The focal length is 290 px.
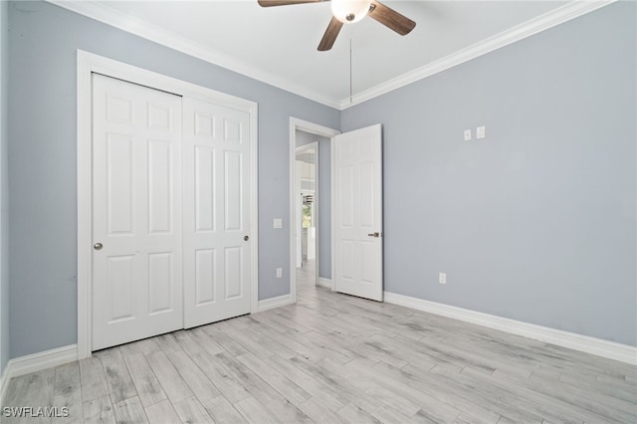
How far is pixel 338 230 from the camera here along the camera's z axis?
14.5 feet

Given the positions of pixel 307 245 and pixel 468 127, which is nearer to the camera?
pixel 468 127

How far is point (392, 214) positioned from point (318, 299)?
1.57m

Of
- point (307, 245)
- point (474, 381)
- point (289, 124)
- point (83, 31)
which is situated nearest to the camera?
point (474, 381)

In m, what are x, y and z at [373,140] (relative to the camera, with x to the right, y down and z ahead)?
(0.76, -0.98, 3.99)

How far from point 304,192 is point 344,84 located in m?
4.80

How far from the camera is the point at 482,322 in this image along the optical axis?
3.03 metres

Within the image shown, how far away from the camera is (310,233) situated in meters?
8.27

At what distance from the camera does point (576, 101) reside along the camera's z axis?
2510 mm

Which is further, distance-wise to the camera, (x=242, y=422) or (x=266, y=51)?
(x=266, y=51)

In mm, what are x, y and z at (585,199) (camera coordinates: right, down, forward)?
(2273, -106, 2455)

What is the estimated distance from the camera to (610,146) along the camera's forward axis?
2350mm

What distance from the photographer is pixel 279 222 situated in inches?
148

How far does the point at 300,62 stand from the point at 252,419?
3407mm

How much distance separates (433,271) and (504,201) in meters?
1.10

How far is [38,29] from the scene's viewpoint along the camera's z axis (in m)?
2.22

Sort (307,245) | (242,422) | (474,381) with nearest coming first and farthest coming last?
(242,422) → (474,381) → (307,245)

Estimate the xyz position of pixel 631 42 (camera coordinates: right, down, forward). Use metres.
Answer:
(2.45, -1.33, 2.26)

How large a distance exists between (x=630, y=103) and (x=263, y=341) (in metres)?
3.63

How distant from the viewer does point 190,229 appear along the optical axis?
3.00 metres

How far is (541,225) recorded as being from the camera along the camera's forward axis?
2674 mm

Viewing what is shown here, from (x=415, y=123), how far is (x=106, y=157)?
3.35 meters

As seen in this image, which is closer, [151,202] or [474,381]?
[474,381]
